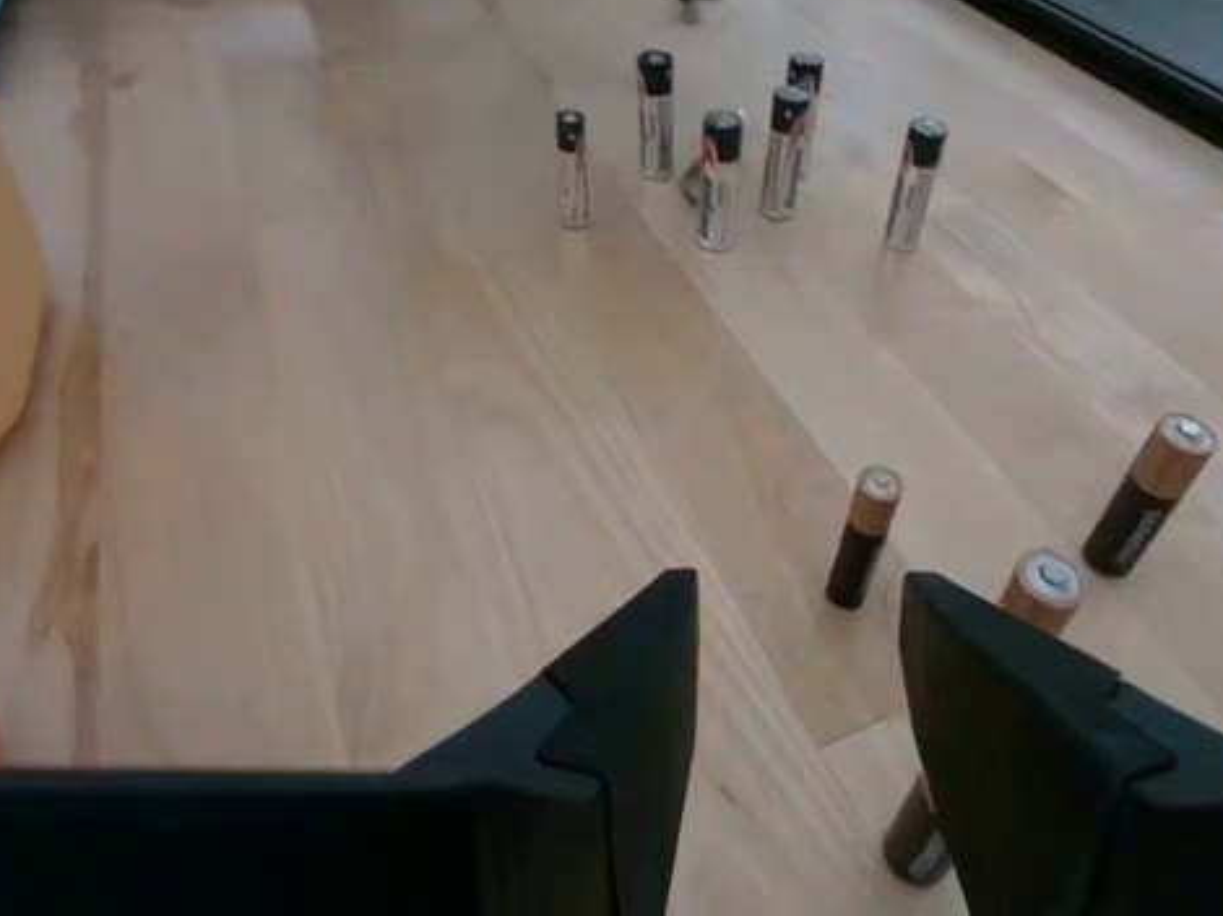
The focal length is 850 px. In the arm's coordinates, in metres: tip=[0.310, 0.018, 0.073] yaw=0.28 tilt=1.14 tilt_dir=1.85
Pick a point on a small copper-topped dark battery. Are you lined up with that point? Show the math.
Small copper-topped dark battery: at (1180, 446)
Where the gripper would land if it went straight down: (776, 842)
Offset right in the image ≈ 0.090 m
Offset up in the image ≈ 0.072 m
Image right, in the arm's axes = (cos(yaw), sin(yaw)) = (cos(0.28), sin(0.28)) = (0.961, 0.276)
Image up, in the arm's axes = (-sin(yaw), cos(yaw)) = (-0.276, 0.961)
Move = offset right * image right + offset up * image up = 0.090 * (0.961, 0.276) + 0.072 * (-0.276, 0.961) = (0.067, 0.094) m
Goal = tip + move = (0.310, 0.018) + (0.067, 0.094) = (0.377, 0.112) m
Distance to move = sqrt(0.067^2 + 0.094^2) = 0.115 m
Lined up (within 0.02 m)? 0.115 >= 0.02, so no
